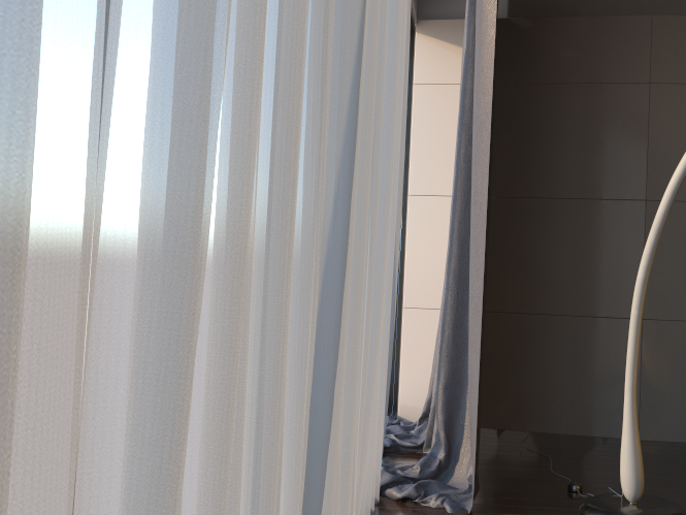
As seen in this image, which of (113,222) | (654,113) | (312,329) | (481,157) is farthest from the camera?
(654,113)

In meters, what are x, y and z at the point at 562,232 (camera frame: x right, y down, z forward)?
(1.30, -0.15, 5.27)

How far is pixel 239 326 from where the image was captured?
111 cm

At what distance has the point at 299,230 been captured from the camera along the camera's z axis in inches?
63.5

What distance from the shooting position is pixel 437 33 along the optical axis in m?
5.61

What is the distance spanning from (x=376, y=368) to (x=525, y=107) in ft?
9.37

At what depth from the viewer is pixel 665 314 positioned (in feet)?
16.6

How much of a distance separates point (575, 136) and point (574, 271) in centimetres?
81

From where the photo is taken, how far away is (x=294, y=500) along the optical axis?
1629 mm

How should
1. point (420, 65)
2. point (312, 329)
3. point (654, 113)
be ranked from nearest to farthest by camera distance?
point (312, 329) < point (654, 113) < point (420, 65)

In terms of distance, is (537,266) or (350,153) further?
(537,266)

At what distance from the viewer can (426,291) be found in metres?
5.58

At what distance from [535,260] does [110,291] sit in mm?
4679

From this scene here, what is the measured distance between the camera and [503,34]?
5454mm

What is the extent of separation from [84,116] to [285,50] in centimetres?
69

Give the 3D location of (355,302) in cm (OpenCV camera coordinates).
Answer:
(3, 12, 245)

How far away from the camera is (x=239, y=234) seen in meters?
1.11

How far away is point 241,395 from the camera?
1.23 metres

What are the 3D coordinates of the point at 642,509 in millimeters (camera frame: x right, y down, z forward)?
(1081, 922, 3205)

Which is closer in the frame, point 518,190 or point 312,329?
point 312,329

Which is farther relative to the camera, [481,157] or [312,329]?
[481,157]

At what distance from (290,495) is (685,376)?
156 inches

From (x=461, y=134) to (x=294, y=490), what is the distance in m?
2.48
